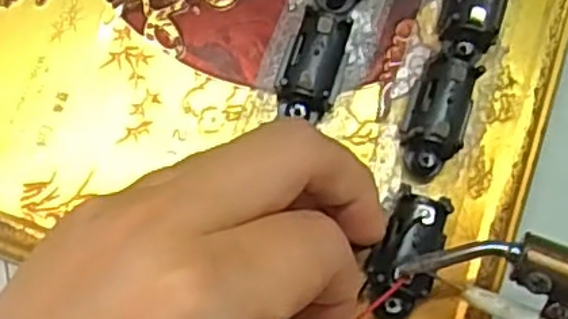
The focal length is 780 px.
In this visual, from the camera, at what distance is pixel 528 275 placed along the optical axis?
187 millimetres

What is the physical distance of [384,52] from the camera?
0.764 ft

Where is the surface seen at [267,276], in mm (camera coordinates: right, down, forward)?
(-3, 23, 154)

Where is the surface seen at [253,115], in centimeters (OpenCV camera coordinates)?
(-0.9, -1.3, 22.7)

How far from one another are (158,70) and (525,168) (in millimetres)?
111

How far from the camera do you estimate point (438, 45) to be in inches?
9.16

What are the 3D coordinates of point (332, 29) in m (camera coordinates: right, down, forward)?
(0.014, -0.037, 0.221)

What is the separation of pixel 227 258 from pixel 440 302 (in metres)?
0.088

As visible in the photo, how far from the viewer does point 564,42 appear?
0.786 feet

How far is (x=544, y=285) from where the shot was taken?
0.184 metres

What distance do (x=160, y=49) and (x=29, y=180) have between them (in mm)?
53

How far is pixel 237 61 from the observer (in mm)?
231

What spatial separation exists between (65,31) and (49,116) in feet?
0.086

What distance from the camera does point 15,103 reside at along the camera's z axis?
22.6cm

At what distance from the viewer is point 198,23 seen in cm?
23.2

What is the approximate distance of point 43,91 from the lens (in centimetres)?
22.6

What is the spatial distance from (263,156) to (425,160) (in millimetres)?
69

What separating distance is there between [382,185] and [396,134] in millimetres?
16
